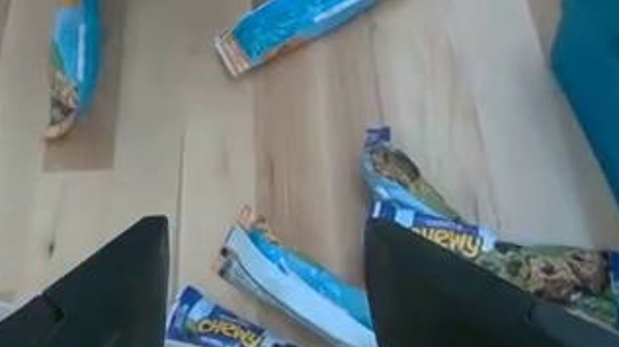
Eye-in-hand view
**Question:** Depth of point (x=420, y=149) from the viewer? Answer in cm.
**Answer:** about 38 centimeters

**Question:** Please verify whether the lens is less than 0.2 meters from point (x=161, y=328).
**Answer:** yes

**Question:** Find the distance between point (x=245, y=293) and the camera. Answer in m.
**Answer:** about 0.35 meters

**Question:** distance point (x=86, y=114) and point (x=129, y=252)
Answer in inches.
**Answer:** about 13 inches

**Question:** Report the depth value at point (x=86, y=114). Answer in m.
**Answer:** about 0.39 meters

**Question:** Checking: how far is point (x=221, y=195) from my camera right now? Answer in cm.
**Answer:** about 37 centimeters

